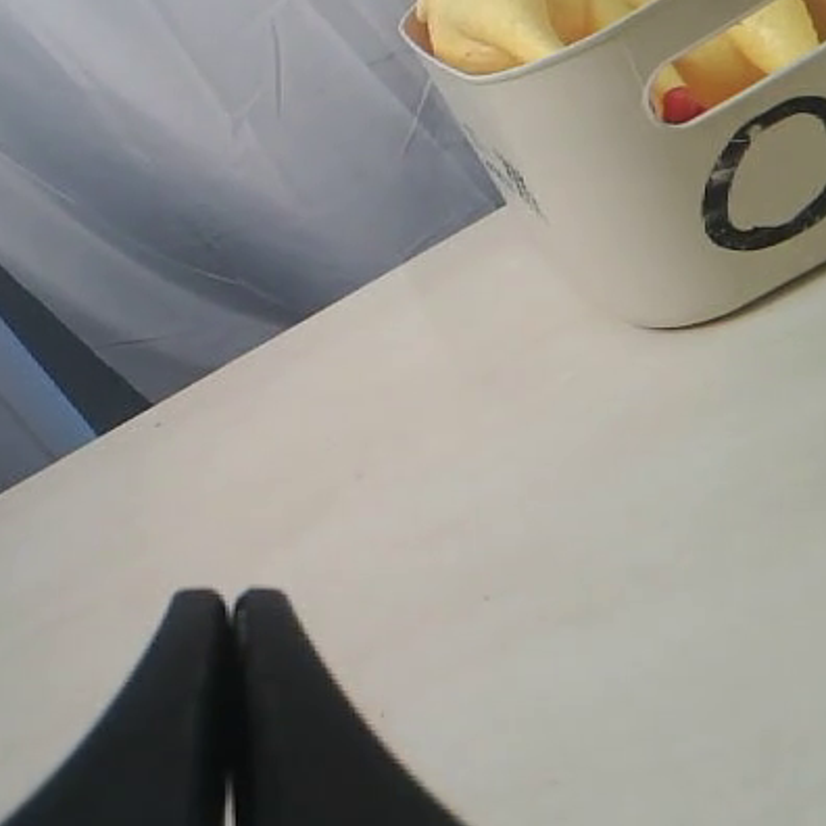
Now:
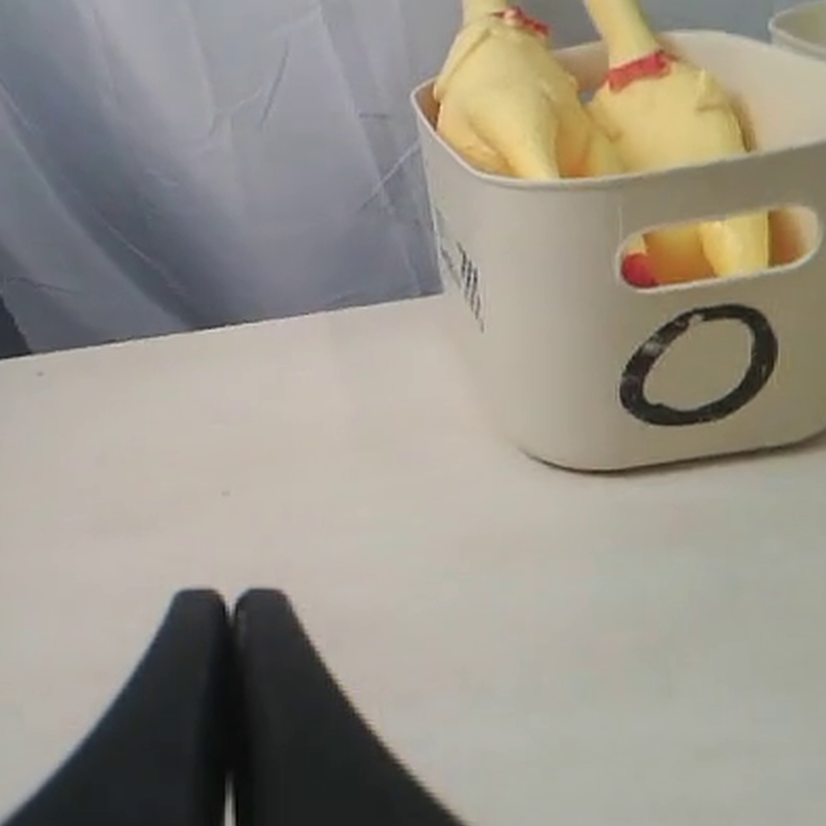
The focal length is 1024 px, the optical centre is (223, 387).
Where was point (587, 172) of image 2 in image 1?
[591, 30]
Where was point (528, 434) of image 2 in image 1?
[633, 308]
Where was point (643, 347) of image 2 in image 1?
[712, 178]
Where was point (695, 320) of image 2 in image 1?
[755, 130]
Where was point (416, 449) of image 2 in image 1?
[529, 364]
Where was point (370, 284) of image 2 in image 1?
[443, 220]
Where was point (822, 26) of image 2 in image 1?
out of view
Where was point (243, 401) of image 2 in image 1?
[349, 380]
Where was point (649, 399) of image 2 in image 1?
[741, 227]
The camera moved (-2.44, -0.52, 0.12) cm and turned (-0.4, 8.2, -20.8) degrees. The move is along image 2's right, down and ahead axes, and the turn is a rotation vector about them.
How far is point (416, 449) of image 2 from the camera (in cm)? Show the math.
Match in image 1: (529, 364)
Lens distortion: small
Corrected for the turn = (529, 364) rotated by (0.4, -8.2, 20.8) degrees = (368, 439)
Disparity in x = 368 − 416 = -48 px
Pixels from centre = 368 − 223 = 145 px
Depth = (focal length × move right − pixels from centre × move ahead) / disparity = (1024 × (-2.44) − 145 × 0.12) / (-48) = (-2498.56 − 17.4) / (-48) = -2515.96 / (-48) = 52.4 cm
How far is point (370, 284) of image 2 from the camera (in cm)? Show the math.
Match in image 1: (443, 220)
Lens distortion: small
Corrected for the turn = (443, 220) rotated by (0.4, -8.2, 20.8) degrees = (341, 278)
Disparity in x = 341 − 370 = -29 px
Pixels from centre = 341 − 223 = 118 px
Depth = (focal length × move right − pixels from centre × move ahead) / disparity = (1024 × (-2.44) − 118 × 0.12) / (-29) = (-2498.56 − 14.16) / (-29) = -2512.72 / (-29) = 86.6 cm
